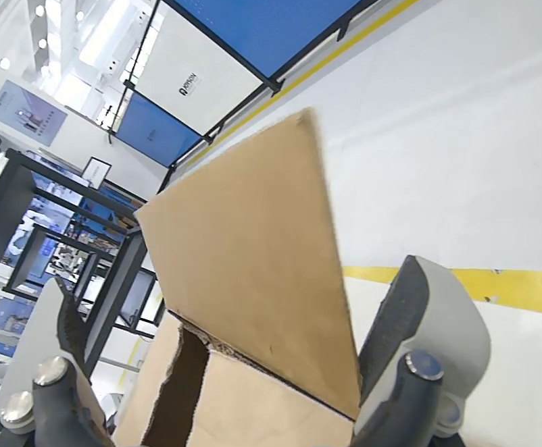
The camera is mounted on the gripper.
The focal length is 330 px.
Find the depth of pixel (513, 40). Roughly is fine.
~119 cm.
how far away is pixel (389, 112) from the camera in this shot
Roughly is fine.
~158 cm.
Pixel (1, 241) is how far from the camera? Roughly is fine.
~75 cm.
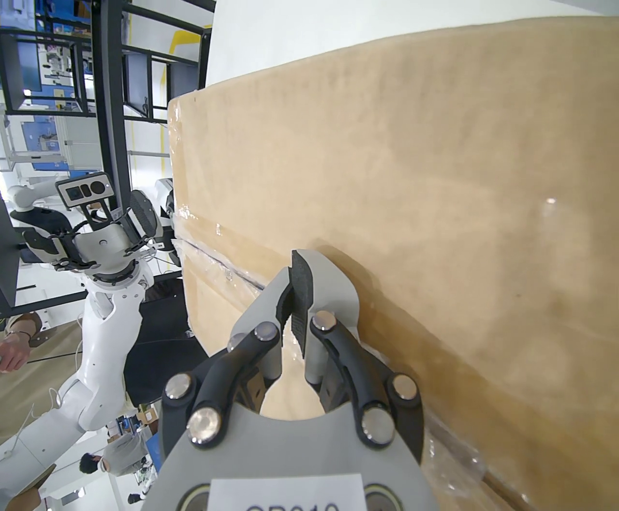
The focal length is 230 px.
Find the depth of pixel (257, 327). Roughly is fine.
~8 cm.
how far away is pixel (142, 276) from the camera in this shot
Roughly is fine.
~40 cm.
Pixel (328, 30) is how far from the camera? Roughly is fine.
~24 cm.
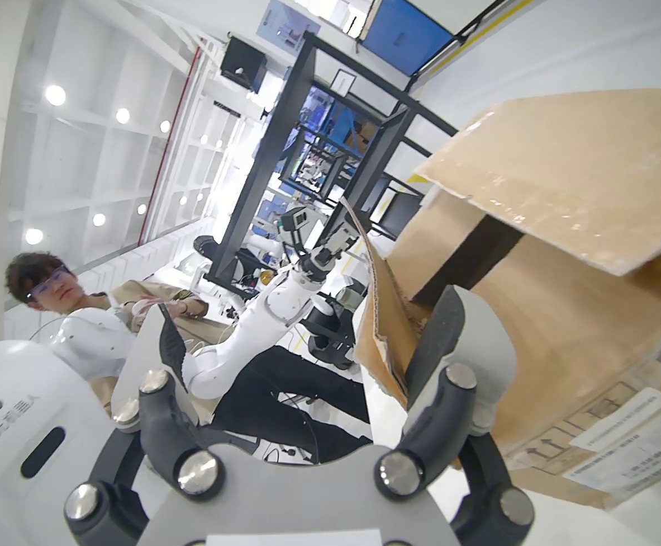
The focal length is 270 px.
Find the depth of pixel (269, 306). Roughly is fine.
~61 cm.
how far away is pixel (75, 353) from the camera in this shot
Roughly is fine.
~44 cm.
Pixel (565, 497) is how far from the camera? Roughly is fine.
~18 cm.
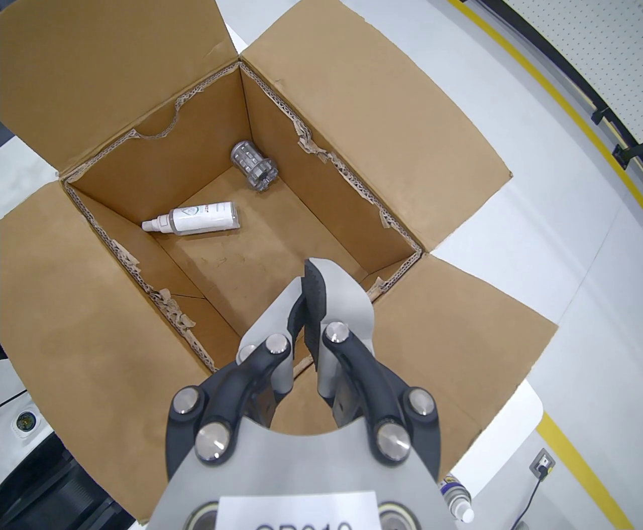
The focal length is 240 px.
Find the depth of pixel (360, 162). Roughly is fine.
~25 cm.
how far away is pixel (395, 173) from the camera in this shot
Roughly is fine.
~25 cm.
Pixel (357, 47) is how far from the camera? Roughly is fine.
~25 cm.
